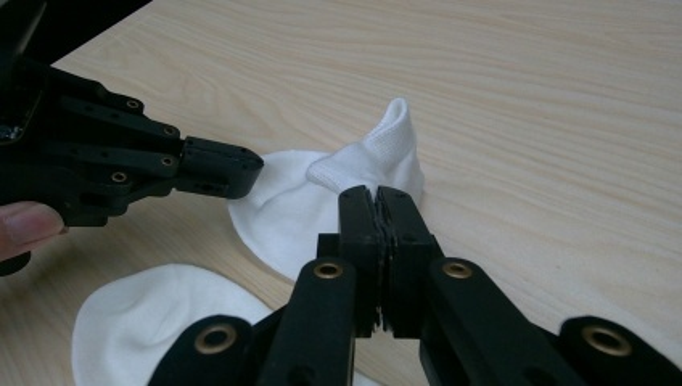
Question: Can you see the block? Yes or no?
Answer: No

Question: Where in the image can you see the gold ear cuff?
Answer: Gold ear cuff not visible

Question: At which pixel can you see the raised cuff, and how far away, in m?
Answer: (394, 132), 0.120 meters

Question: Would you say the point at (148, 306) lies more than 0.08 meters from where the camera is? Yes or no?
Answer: Yes

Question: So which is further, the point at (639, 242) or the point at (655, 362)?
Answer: point at (639, 242)

